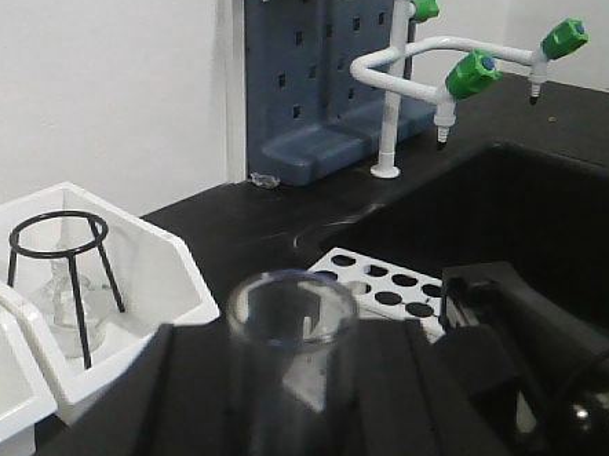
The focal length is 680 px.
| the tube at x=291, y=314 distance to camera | 3.9 inches |
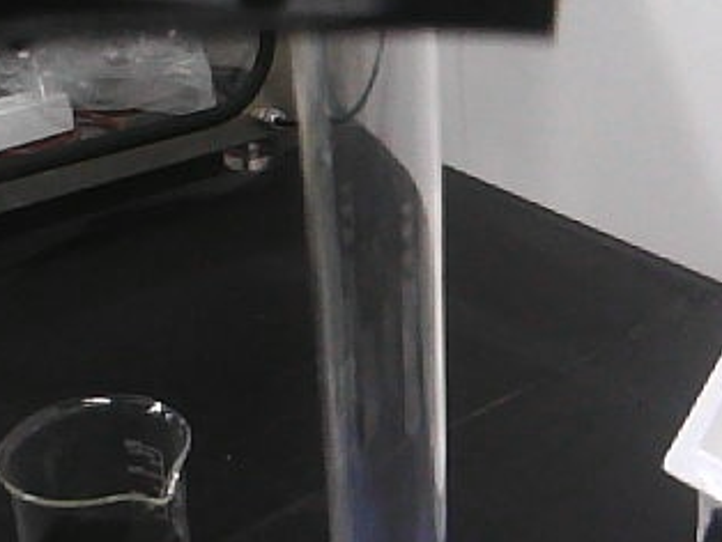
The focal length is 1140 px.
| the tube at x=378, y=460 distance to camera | 5.4 inches |
